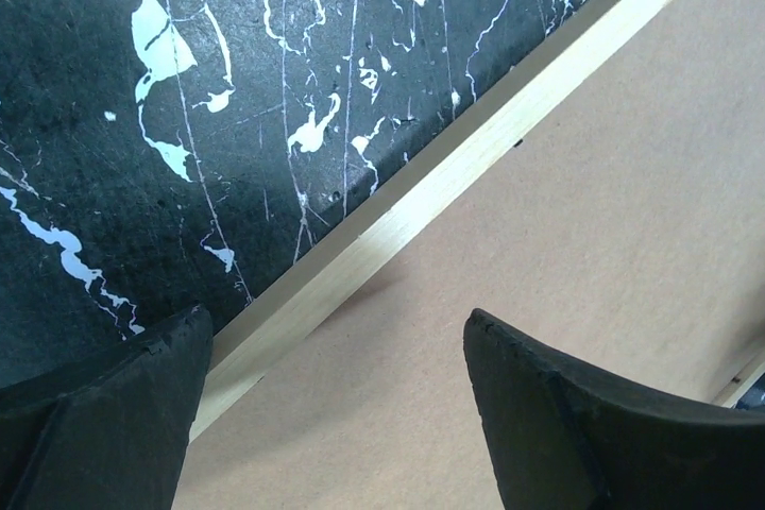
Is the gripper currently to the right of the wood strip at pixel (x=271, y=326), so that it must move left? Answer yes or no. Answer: yes
